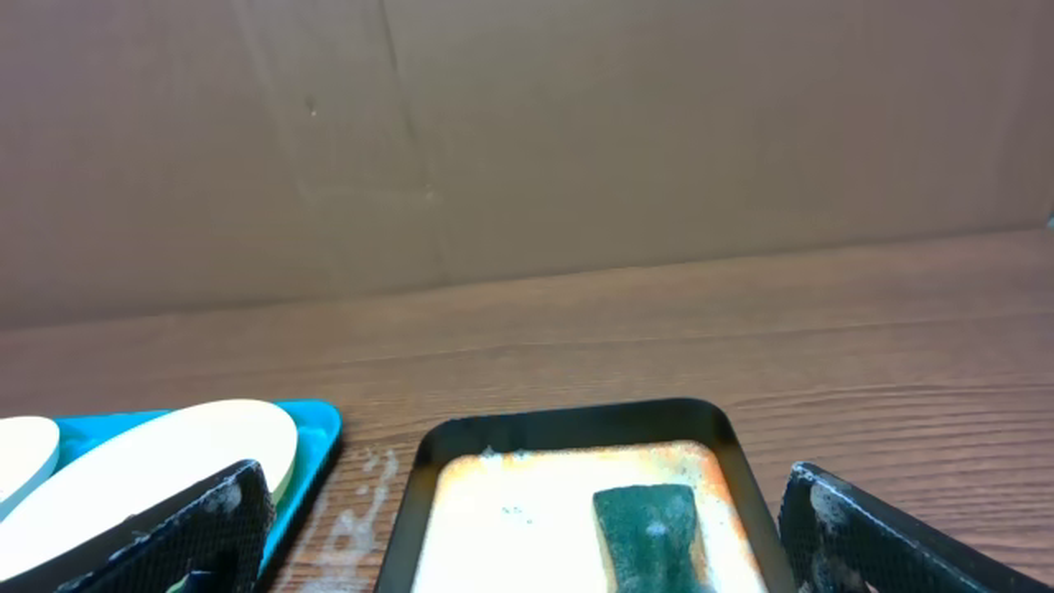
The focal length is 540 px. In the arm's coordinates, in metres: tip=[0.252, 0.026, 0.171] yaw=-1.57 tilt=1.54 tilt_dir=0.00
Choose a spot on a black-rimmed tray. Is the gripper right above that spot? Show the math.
Black-rimmed tray: at (493, 504)
Spot straight below the gripper: below the picture
Gap right in the picture: about -0.045 m
Gap up in the picture: about 0.159 m
Picture right, in the arm's axes = (cos(yaw), sin(yaw)) = (cos(-1.57), sin(-1.57)) = (0.001, -1.000)
Picture up, in the arm's axes = (-sin(yaw), cos(yaw)) = (1.000, 0.001)
Move = gap right * picture right + gap up * picture up = -0.045 * (0.001, -1.000) + 0.159 * (1.000, 0.001) = (0.159, 0.045) m
Goal = tip + move = (0.252, 0.026) + (0.159, 0.045) = (0.411, 0.071) m
Length of the move = sqrt(0.159^2 + 0.045^2) = 0.165 m
Lined up (within 0.02 m)? 0.165 >= 0.02, so no
